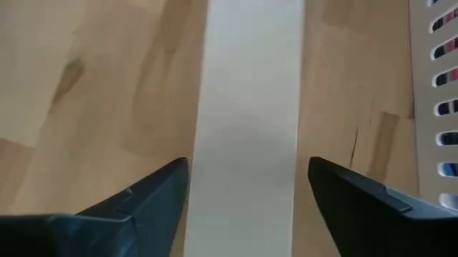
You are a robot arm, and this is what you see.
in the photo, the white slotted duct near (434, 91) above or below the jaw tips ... Above.
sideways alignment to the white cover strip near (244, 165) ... Left by 0.2 cm.
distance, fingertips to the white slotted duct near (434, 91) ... 10.7 cm.
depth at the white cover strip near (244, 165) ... 12.3 cm.
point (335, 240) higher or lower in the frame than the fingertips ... Lower.
